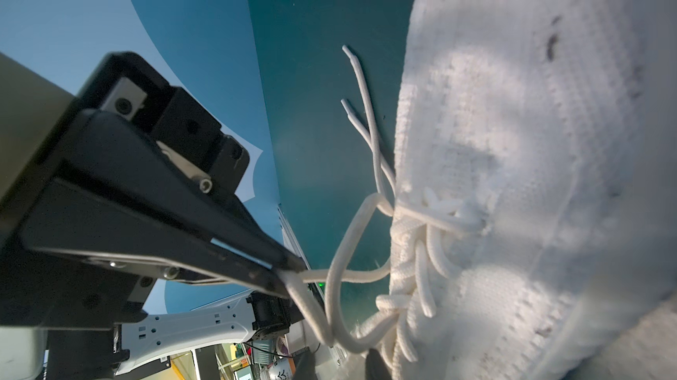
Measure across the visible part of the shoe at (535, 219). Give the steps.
Real size: about 20.9 cm
Edges: (344, 48), (642, 315)
Size in pixels = sqrt((642 - 344)^2 + (315 - 48)^2) = 400 px
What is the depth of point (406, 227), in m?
0.10
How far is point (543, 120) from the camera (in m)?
0.07
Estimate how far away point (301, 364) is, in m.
0.09
